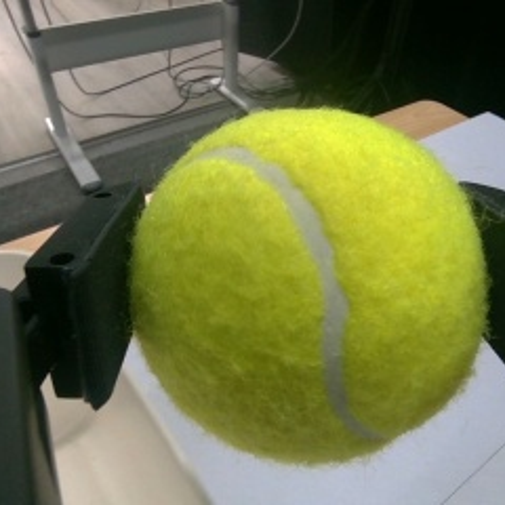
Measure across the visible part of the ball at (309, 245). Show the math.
True span: about 6.6 cm
Opposite edges: (309, 110), (309, 463)
Span in pixels = 463 - 110 = 353 px
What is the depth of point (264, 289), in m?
0.074
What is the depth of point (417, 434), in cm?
30.6
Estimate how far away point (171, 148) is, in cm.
180.5
